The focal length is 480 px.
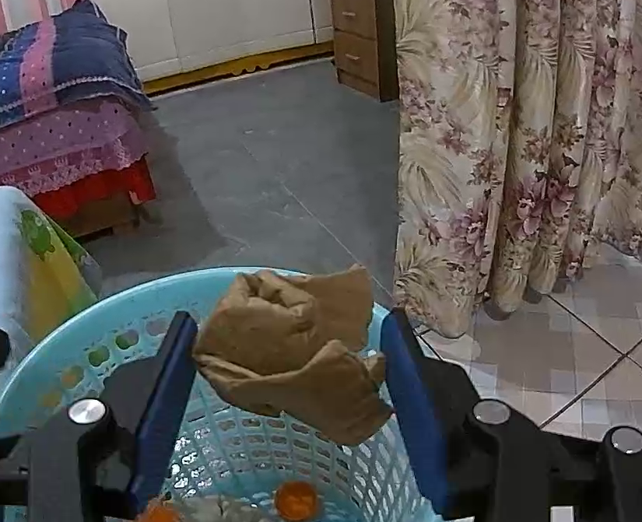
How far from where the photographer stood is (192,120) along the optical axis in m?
1.96

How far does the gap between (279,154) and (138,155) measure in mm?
649

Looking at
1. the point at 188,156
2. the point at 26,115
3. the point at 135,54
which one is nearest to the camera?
the point at 26,115

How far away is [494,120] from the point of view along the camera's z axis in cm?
59.1

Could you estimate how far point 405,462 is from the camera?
26.9 centimetres

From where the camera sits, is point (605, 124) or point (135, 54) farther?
point (135, 54)

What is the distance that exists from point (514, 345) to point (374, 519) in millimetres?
606

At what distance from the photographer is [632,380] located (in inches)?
29.42

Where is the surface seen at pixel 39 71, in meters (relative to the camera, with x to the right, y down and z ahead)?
(-0.670, -0.434, 0.934)

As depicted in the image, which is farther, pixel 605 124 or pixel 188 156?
pixel 188 156

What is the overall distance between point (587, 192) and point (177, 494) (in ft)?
2.57

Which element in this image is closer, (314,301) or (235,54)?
(314,301)

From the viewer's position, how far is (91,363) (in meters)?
0.29

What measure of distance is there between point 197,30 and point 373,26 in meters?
1.03

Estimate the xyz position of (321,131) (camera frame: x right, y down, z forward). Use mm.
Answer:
(5, -480, 1746)

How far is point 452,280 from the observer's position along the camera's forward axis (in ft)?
2.48

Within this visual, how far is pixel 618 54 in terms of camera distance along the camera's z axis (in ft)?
2.01

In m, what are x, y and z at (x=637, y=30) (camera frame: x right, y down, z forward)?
(0.587, -0.387, 0.655)

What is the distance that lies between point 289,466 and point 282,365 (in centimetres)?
33.4

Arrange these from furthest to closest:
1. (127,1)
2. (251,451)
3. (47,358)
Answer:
(127,1) → (251,451) → (47,358)

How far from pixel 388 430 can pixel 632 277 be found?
0.95 meters

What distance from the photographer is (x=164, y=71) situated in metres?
2.29

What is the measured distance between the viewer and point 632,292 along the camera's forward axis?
0.91m
